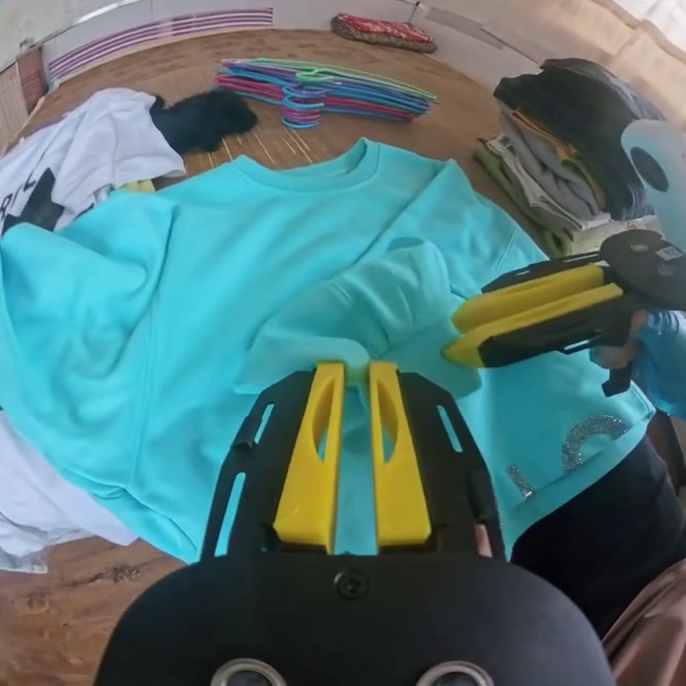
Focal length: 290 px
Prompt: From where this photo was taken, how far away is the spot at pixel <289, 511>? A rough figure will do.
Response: Approximately 6 centimeters.

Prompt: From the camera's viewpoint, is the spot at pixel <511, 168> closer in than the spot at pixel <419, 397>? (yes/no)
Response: No

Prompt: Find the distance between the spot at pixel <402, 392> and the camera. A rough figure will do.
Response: Approximately 10 centimeters.

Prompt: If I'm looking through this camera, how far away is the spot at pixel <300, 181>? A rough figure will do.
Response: Depth: 40 centimeters.

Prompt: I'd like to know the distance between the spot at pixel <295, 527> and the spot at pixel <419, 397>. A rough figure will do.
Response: Roughly 6 centimeters in a straight line.

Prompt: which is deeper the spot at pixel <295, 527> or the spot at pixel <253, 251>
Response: The farther one is the spot at pixel <253, 251>.

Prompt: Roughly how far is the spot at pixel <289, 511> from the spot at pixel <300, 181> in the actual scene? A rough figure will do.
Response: Just about 44 centimeters.

